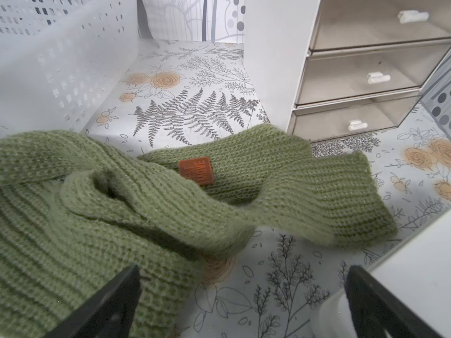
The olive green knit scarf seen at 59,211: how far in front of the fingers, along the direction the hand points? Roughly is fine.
About 0.06 m.

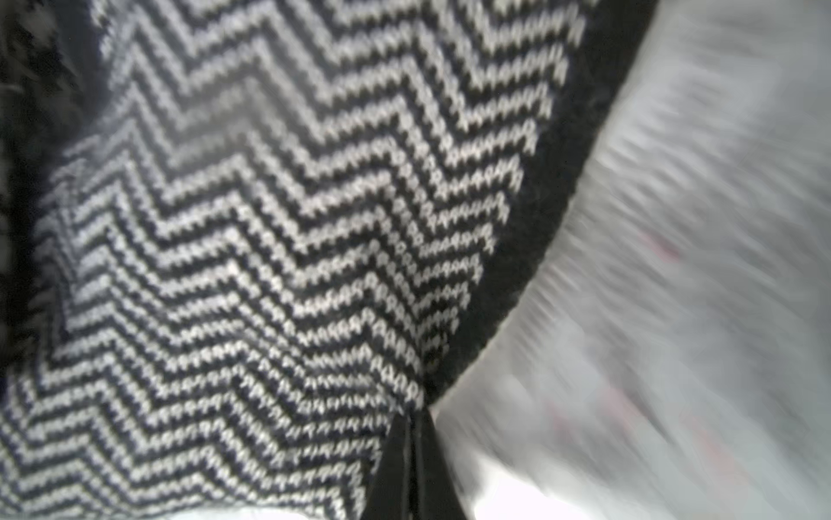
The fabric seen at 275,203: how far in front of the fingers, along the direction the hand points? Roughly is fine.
About 0.01 m.

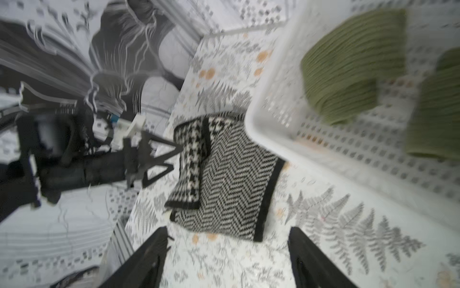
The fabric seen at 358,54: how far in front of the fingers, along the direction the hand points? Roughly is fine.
About 0.17 m.

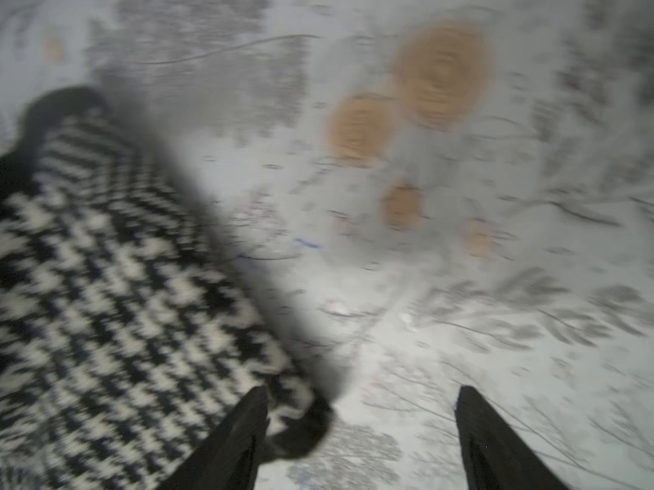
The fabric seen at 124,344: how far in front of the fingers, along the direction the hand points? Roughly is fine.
About 0.04 m.

